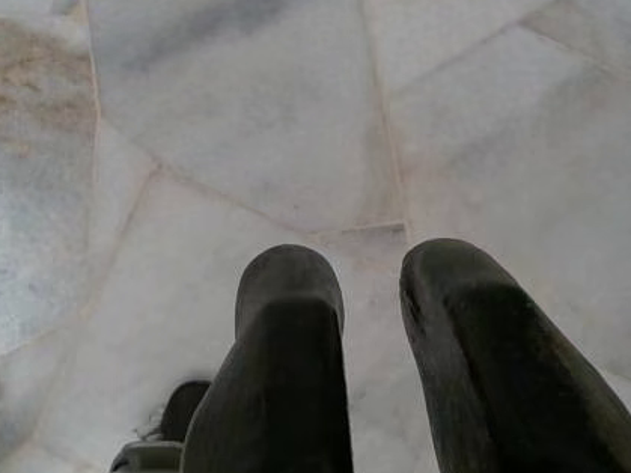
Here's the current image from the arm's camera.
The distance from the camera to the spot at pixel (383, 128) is 68 cm.
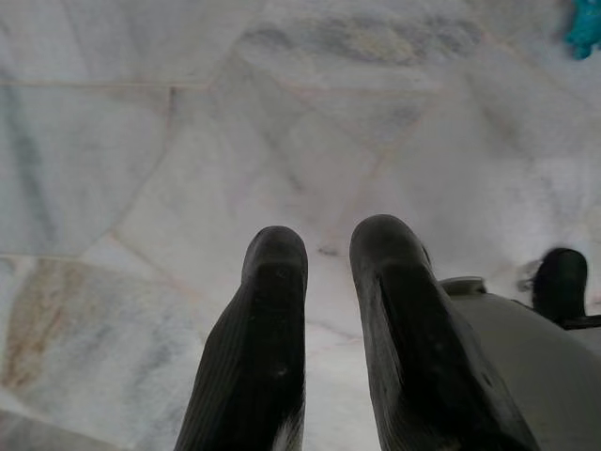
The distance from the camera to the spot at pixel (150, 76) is 64 cm.
